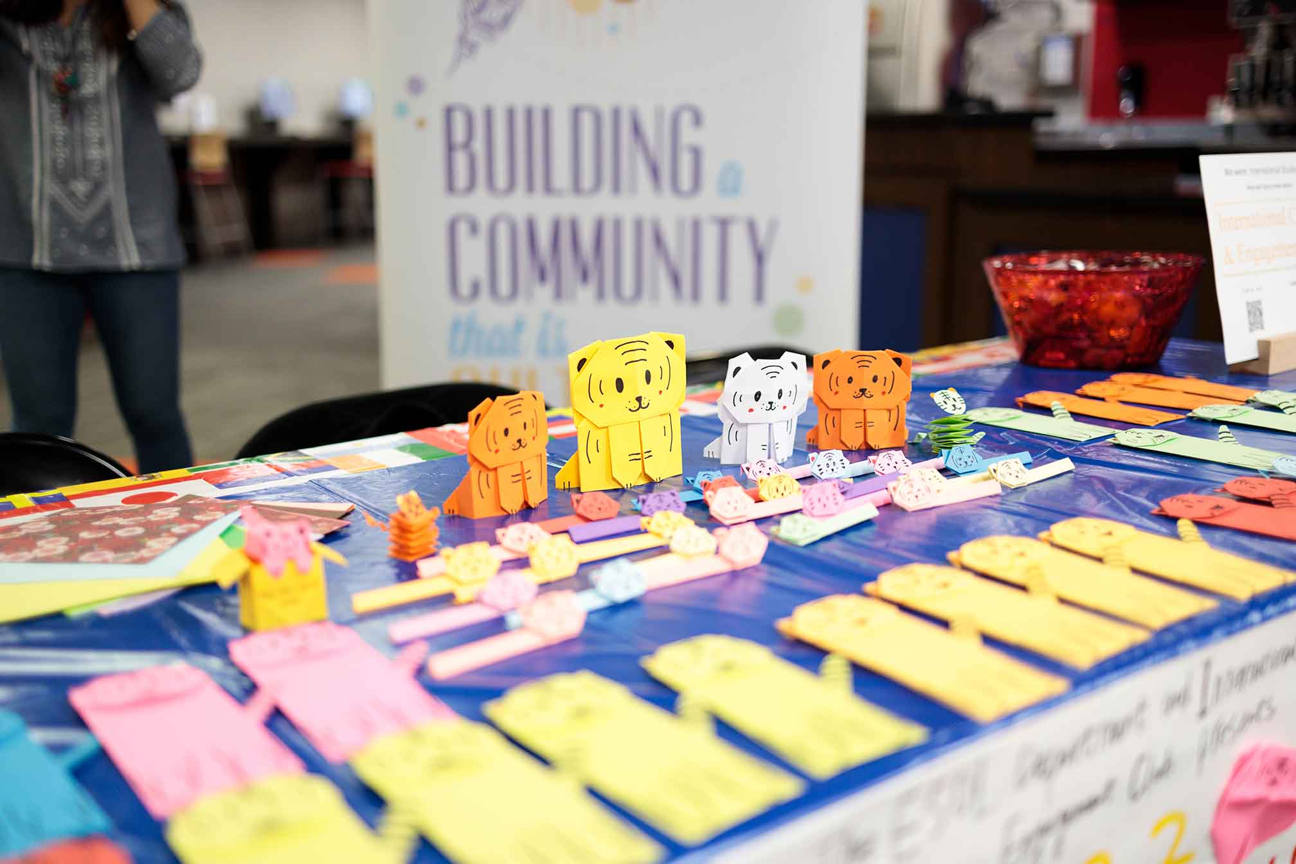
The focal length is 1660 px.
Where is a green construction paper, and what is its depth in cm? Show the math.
Pixel: (1197, 449)
Edges: (1116, 434), (1280, 458)
Span in the image = sqrt((1280 - 1116)**2 + (458 - 434)**2) = 166 px
True span ~ 16.1 cm
Depth = focal length * true span / span in the image = 1660 * 16.1 / 166 = 161.0 cm
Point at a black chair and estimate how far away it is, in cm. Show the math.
Pixel: (371, 414)
Edges: (238, 451), (513, 389)
Span in the image = sqrt((513 - 238)**2 + (451 - 389)**2) = 282 px
True span ~ 33.7 cm
Depth = focal length * true span / span in the image = 1660 * 33.7 / 282 = 198.4 cm
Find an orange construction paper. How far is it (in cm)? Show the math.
Pixel: (1097, 408)
Edges: (1017, 396), (1182, 418)
Span in the image = sqrt((1182 - 1017)**2 + (418 - 396)**2) = 166 px
True span ~ 17.8 cm
Depth = focal length * true span / span in the image = 1660 * 17.8 / 166 = 178.0 cm
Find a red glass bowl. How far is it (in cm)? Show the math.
Pixel: (1091, 306)
Edges: (1001, 306), (1187, 301)
Span in the image = sqrt((1187 - 1001)**2 + (306 - 301)**2) = 186 px
True span ~ 22.4 cm
Depth = focal length * true span / span in the image = 1660 * 22.4 / 186 = 199.9 cm
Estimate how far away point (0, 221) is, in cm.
230.4
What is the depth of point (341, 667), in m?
1.165
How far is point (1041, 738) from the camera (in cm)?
113.2
